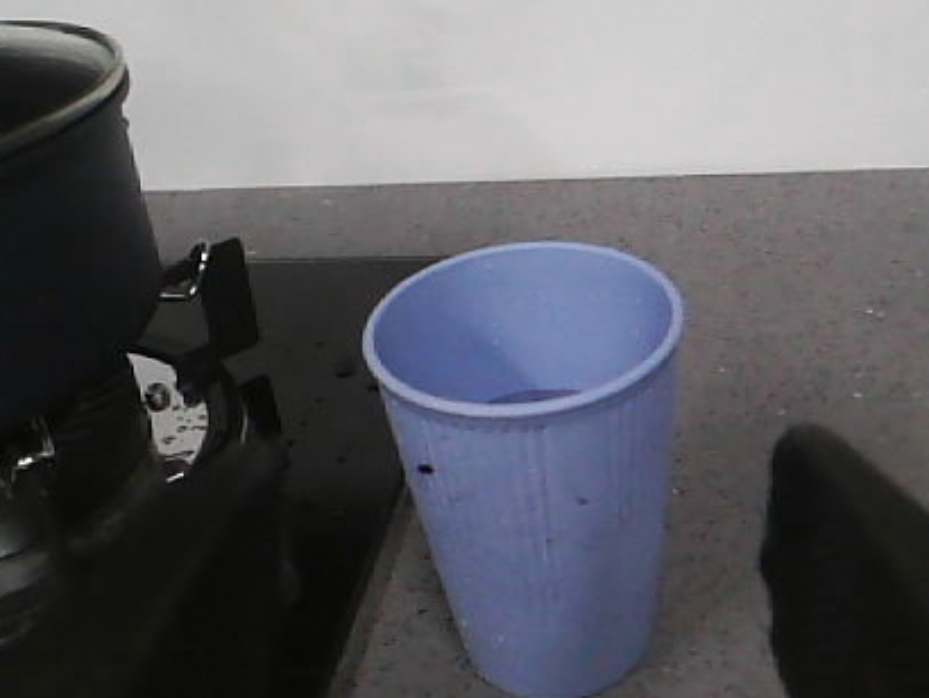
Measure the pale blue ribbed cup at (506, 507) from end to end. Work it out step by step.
True span: about 12.1 cm
Opposite edges: (491, 681), (531, 243)
Span in the image = sqrt((531 - 491)^2 + (681 - 243)^2) = 440 px
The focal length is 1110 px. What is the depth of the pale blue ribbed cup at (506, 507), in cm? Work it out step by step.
Depth = focal length * true span / span in the image = 1110 * 12.1 / 440 = 30.5 cm
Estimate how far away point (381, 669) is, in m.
0.32
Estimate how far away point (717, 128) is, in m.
0.62
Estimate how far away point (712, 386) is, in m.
0.43
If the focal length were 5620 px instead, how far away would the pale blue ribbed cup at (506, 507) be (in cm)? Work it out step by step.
Depth = focal length * true span / span in the image = 5620 * 12.1 / 440 = 154.6 cm
